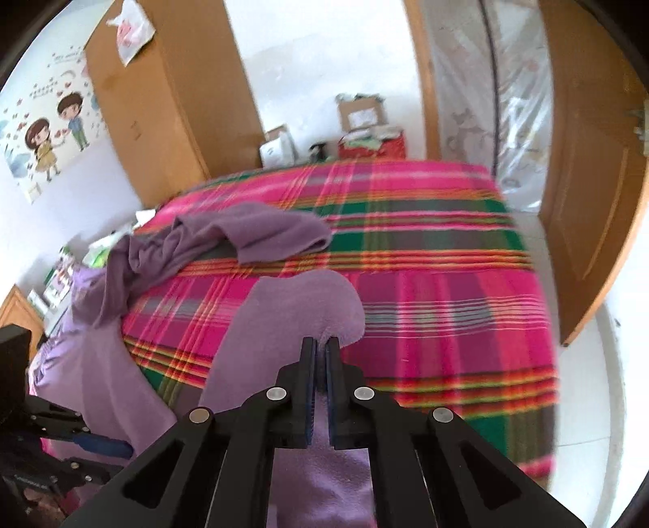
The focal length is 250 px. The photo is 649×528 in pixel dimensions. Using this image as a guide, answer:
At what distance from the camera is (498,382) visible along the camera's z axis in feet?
0.417

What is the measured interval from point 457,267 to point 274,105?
1.479 m

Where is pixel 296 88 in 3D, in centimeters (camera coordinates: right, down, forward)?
(-14.7, -105.2, 109.0)

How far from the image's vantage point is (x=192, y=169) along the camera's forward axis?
1019mm

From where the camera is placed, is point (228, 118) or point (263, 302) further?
point (228, 118)

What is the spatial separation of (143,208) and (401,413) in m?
1.965

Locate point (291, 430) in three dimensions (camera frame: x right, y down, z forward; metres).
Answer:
(-0.009, 0.044, 0.062)

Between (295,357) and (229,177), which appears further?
(229,177)

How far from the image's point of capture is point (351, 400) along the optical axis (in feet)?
0.235

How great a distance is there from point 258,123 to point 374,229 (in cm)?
143.1

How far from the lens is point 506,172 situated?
1201 millimetres

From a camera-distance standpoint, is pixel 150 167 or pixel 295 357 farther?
pixel 150 167

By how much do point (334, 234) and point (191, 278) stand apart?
187mm

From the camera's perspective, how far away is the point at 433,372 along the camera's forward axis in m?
0.149

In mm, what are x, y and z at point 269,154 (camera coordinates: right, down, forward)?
(-316, -728, 1312)

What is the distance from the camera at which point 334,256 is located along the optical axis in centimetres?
25.7

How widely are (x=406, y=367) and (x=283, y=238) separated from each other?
0.184 metres

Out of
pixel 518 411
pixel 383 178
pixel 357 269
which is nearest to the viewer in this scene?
pixel 518 411

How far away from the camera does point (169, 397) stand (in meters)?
0.173

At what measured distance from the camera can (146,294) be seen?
0.292 m

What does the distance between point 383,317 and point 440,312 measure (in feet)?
0.150

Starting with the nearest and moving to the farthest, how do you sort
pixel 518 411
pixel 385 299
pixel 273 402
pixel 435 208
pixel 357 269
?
pixel 273 402
pixel 518 411
pixel 385 299
pixel 357 269
pixel 435 208

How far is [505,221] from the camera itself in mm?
240
